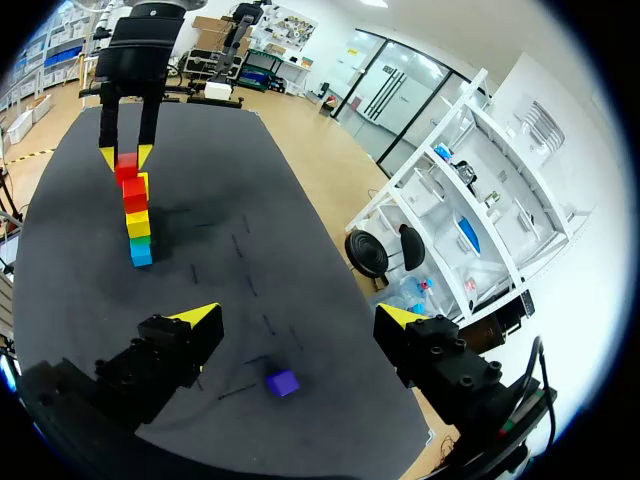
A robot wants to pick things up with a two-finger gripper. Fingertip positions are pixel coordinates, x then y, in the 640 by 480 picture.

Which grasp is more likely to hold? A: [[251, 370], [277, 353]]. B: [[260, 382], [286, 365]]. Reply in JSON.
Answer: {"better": "B", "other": "misses"}

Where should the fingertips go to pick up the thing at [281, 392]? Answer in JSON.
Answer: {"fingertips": [[271, 361], [290, 400]]}

